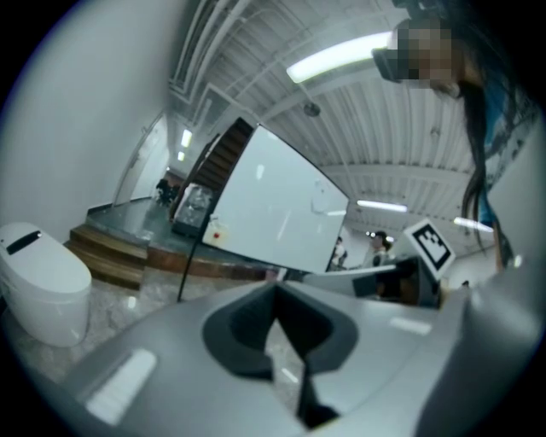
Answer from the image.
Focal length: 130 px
Find out if the spot at [267, 111] is farther than 320 centimeters from the camera No
what is distance of the spot at [359, 258] to the camera
[cm] 459 centimeters
Could you estimate how far the spot at [295, 228] is from the camera, in cm? 102 centimeters
please estimate depth for the spot at [163, 240]
[cm] 161 centimeters
Looking at this photo, what's the depth of the spot at [379, 289], in cm? 10 centimeters
More than 600 centimeters between the camera and the spot at [178, 137]? No
i need the depth for the spot at [204, 255]
[cm] 192 centimeters
